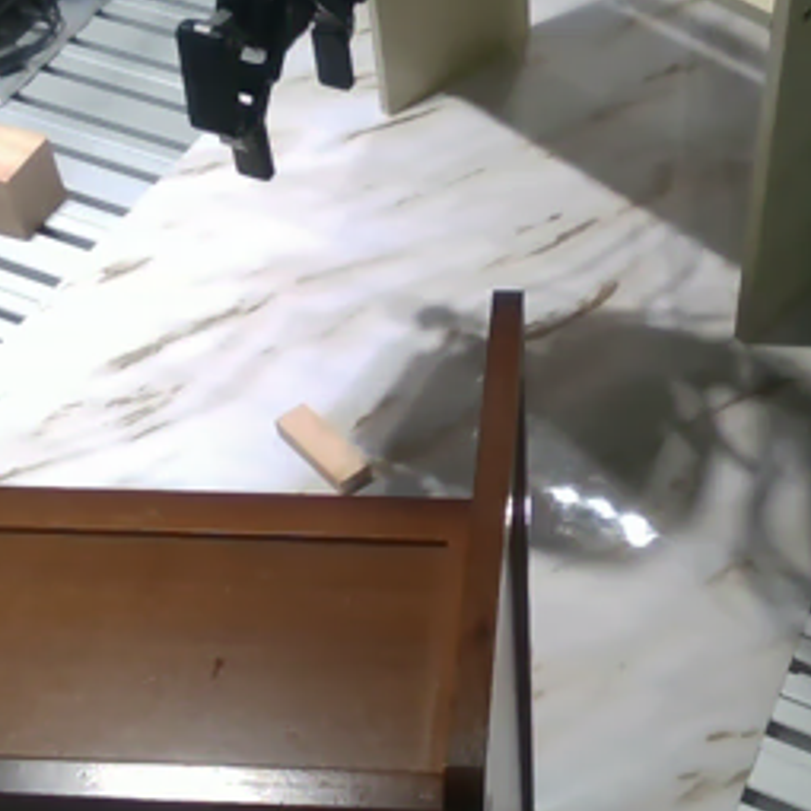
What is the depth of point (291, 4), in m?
0.76
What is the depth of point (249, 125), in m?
0.78
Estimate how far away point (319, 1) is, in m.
0.79
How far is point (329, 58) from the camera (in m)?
0.85
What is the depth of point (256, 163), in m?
0.80
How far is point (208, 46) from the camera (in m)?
0.73
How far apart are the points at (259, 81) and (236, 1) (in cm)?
4.3
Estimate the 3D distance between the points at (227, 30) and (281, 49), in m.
0.05
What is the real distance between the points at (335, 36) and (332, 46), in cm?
0.8
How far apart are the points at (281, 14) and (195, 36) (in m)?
0.05
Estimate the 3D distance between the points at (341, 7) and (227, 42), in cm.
10.6
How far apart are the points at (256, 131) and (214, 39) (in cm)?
7.1
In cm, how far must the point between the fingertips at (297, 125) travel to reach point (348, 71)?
4.6
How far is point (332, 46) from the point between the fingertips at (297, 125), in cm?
5.1
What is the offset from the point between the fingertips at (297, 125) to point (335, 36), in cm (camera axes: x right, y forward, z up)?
2.2, -0.2, 5.1
